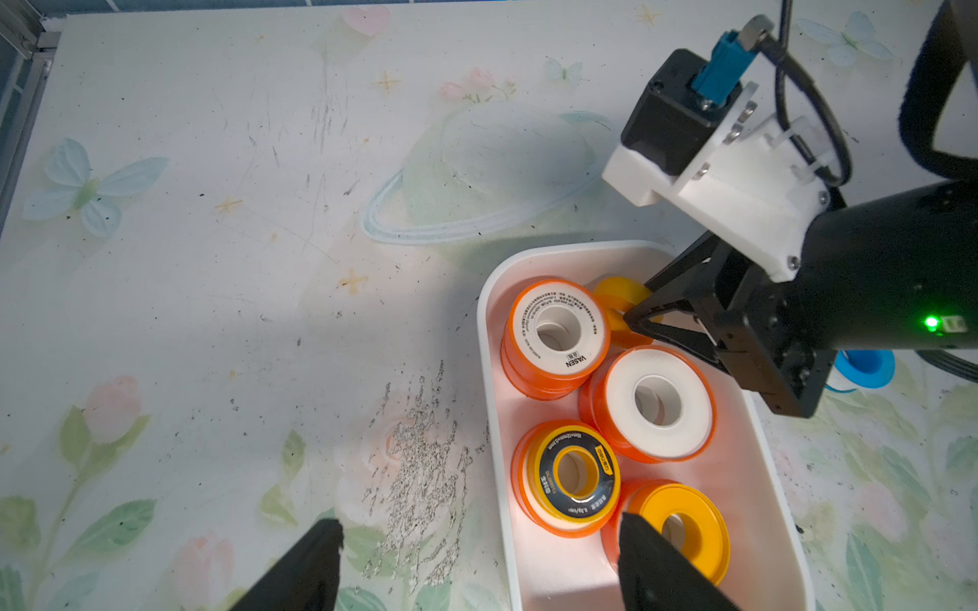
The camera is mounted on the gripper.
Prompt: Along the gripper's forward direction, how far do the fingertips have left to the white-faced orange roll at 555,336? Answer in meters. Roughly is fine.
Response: roughly 0.16 meters

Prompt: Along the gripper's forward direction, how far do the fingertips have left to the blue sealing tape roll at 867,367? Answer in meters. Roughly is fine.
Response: roughly 0.17 meters

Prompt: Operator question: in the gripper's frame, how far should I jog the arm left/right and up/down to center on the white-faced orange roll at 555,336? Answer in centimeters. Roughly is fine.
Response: right: 6 centimeters, then down: 3 centimeters

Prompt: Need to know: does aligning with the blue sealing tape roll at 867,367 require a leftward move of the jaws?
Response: nope

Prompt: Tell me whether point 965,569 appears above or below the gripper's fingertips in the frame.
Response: below

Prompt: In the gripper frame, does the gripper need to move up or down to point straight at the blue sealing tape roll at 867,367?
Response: down

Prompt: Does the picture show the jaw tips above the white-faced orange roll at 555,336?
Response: nope

